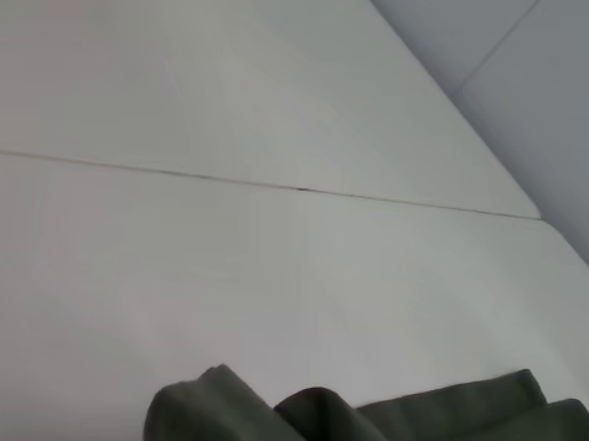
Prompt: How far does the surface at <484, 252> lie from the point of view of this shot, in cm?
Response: 77.5 cm.

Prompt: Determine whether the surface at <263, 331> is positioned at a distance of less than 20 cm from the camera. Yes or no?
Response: No.

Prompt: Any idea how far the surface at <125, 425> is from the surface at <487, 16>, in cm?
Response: 92.0 cm.

